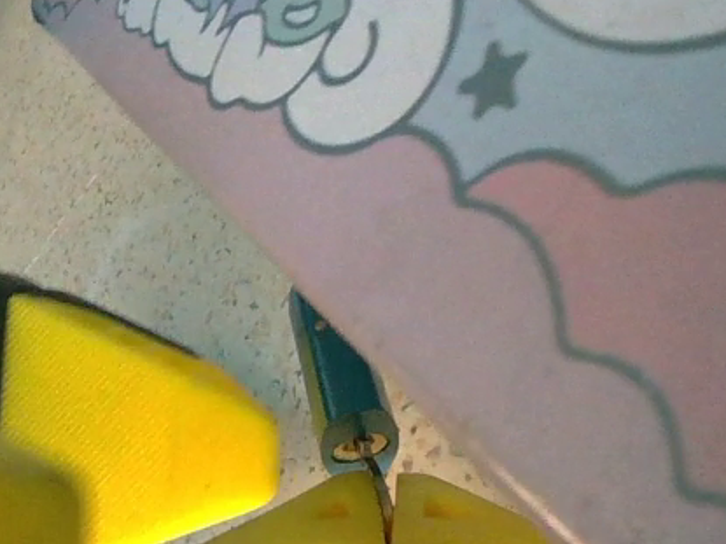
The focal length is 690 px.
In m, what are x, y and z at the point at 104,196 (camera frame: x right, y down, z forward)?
(-0.103, -0.030, 0.274)

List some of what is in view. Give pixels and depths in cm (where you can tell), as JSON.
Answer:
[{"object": "padlock", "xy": [335, 375], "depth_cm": 9.3}, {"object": "round keyhole", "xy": [357, 443], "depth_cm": 9.2}, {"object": "cartoon-printed tin", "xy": [658, 179]}, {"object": "key", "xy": [376, 478], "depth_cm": 8.9}]

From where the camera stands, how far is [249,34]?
7.7 cm

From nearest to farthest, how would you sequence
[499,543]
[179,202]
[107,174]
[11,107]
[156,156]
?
[499,543]
[179,202]
[156,156]
[107,174]
[11,107]

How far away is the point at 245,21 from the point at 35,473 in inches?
2.05

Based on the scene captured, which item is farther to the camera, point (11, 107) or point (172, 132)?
point (11, 107)

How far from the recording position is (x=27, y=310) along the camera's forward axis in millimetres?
133

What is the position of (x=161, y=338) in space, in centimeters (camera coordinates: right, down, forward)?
(-4.3, 1.4, 14.7)

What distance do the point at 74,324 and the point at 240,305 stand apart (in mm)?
64

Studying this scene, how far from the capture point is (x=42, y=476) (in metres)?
0.063

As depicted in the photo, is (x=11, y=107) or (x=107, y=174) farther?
(x=11, y=107)

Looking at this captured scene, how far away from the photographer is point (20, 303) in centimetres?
13.3

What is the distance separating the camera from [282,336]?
175 millimetres

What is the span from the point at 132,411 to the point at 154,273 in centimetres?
11.0

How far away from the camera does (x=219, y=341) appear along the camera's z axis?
0.193m

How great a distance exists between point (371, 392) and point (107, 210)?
208 millimetres

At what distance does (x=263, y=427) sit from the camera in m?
0.121

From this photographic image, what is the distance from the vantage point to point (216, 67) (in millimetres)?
81
